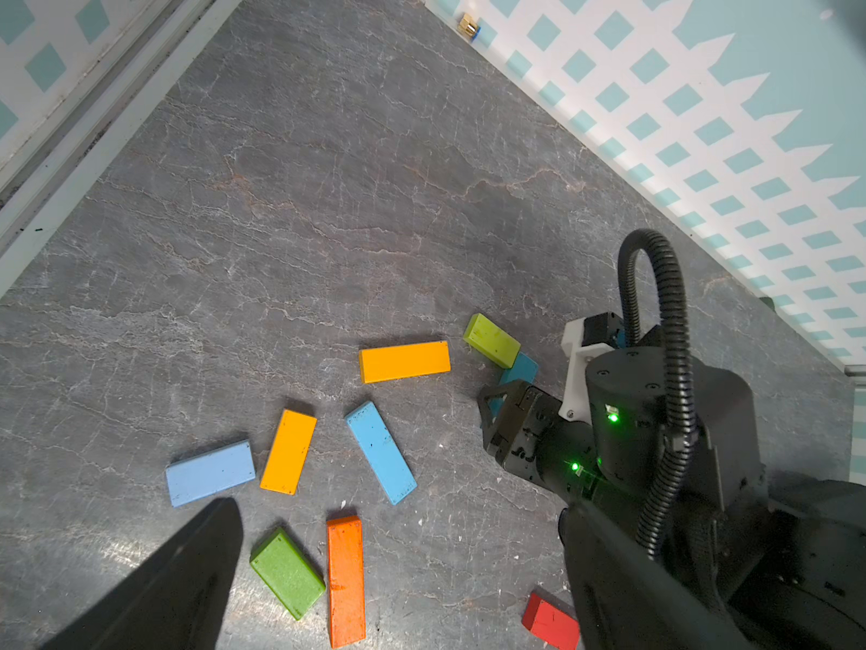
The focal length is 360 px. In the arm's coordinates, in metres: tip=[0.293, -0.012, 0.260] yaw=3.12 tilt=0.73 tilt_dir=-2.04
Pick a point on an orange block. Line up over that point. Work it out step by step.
Orange block: at (342, 529)
Where the gripper would land: (302, 427)
Offset right in the picture ≈ 0.038 m
Offset up in the picture ≈ -0.081 m
Picture right, in the arm's axes = (cos(yaw), sin(yaw)) = (cos(3.12), sin(3.12)) = (-1.000, 0.022)
Picture up, in the arm's axes = (-sin(yaw), cos(yaw)) = (-0.022, -1.000)
Move = offset right × picture right + offset up × picture up = 0.038 × (-1.000, 0.022) + (-0.081) × (-0.022, -1.000) = (-0.036, 0.082) m
Target = tip + move = (0.293, -0.012) + (-0.036, 0.082) = (0.257, 0.070) m
Distance to move = √((-0.036)² + 0.082²) = 0.090 m
Already lined up (within 0.02 m)? 0.090 ≥ 0.02, so no
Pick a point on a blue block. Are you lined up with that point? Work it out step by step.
Blue block: at (364, 421)
Where the gripper would land: (302, 427)
Offset right in the picture ≈ 0.055 m
Offset up in the picture ≈ 0.002 m
Picture right, in the arm's axes = (cos(yaw), sin(yaw)) = (cos(3.12), sin(3.12)) = (-1.000, 0.022)
Picture up, in the arm's axes = (-sin(yaw), cos(yaw)) = (-0.022, -1.000)
Move = offset right × picture right + offset up × picture up = 0.055 × (-1.000, 0.022) + 0.002 × (-0.022, -1.000) = (-0.055, -0.001) m
Target = tip + move = (0.293, -0.012) + (-0.055, -0.001) = (0.238, -0.013) m
Distance to move = √((-0.055)² + (-0.001)²) = 0.055 m
Lined up (within 0.02 m)? 0.055 ≥ 0.02, so no
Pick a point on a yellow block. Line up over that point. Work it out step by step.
Yellow block: at (397, 362)
Where the gripper would land: (302, 427)
Offset right in the picture ≈ 0.086 m
Offset up in the picture ≈ 0.053 m
Picture right, in the arm's axes = (cos(yaw), sin(yaw)) = (cos(3.12), sin(3.12)) = (-1.000, 0.022)
Picture up, in the arm's axes = (-sin(yaw), cos(yaw)) = (-0.022, -1.000)
Move = offset right × picture right + offset up × picture up = 0.086 × (-1.000, 0.022) + 0.053 × (-0.022, -1.000) = (-0.087, -0.051) m
Target = tip + move = (0.293, -0.012) + (-0.087, -0.051) = (0.206, -0.063) m
Distance to move = √((-0.087)² + (-0.051)²) = 0.101 m
Already lined up (within 0.02 m)? 0.101 ≥ 0.02, so no
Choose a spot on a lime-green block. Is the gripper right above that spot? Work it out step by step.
Lime-green block: at (483, 335)
Where the gripper would land: (302, 427)
Offset right in the picture ≈ 0.183 m
Offset up in the picture ≈ 0.081 m
Picture right, in the arm's axes = (cos(yaw), sin(yaw)) = (cos(3.12), sin(3.12)) = (-1.000, 0.022)
Picture up, in the arm's axes = (-sin(yaw), cos(yaw)) = (-0.022, -1.000)
Move = offset right × picture right + offset up × picture up = 0.183 × (-1.000, 0.022) + 0.081 × (-0.022, -1.000) = (-0.185, -0.077) m
Target = tip + move = (0.293, -0.012) + (-0.185, -0.077) = (0.108, -0.089) m
Distance to move = √((-0.185)² + (-0.077)²) = 0.200 m
Lined up (within 0.02 m)? 0.200 ≥ 0.02, so no
